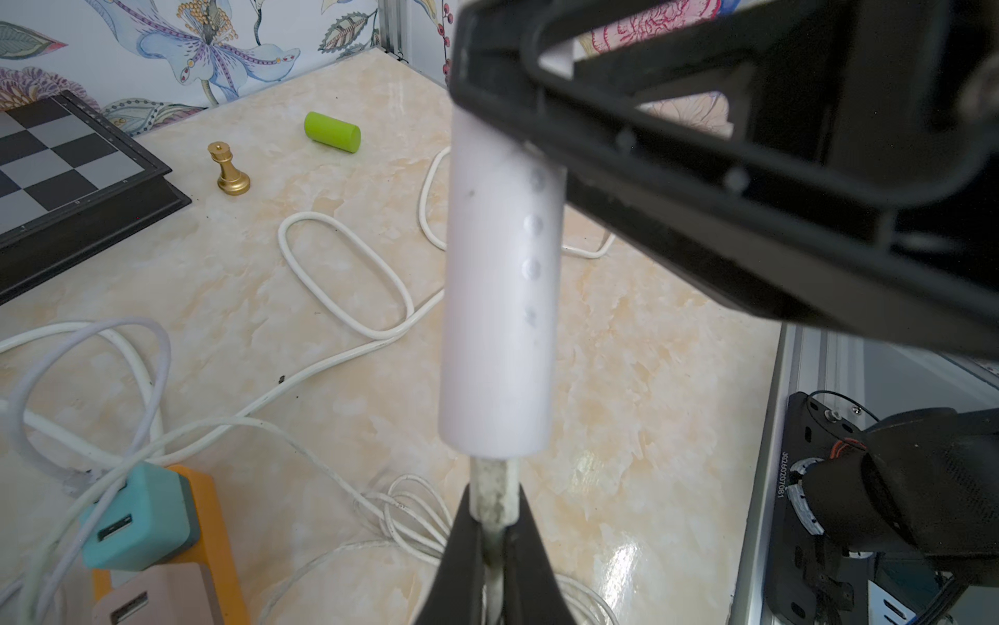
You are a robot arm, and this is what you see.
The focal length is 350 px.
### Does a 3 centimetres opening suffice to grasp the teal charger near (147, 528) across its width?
No.

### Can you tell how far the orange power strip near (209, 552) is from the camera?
19.7 centimetres.

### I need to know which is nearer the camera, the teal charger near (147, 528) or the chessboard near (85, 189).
The teal charger.

